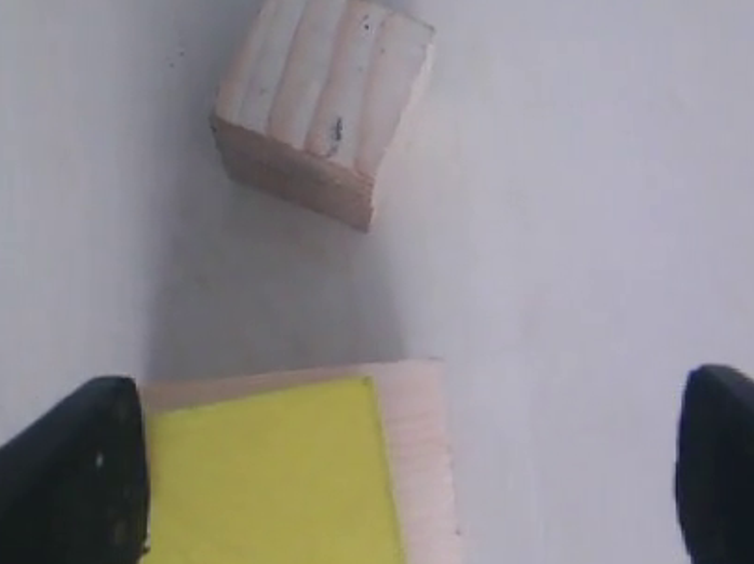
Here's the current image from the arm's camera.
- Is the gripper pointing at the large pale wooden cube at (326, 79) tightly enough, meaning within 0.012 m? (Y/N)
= N
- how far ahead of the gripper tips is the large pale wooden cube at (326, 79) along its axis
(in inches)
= 5.8
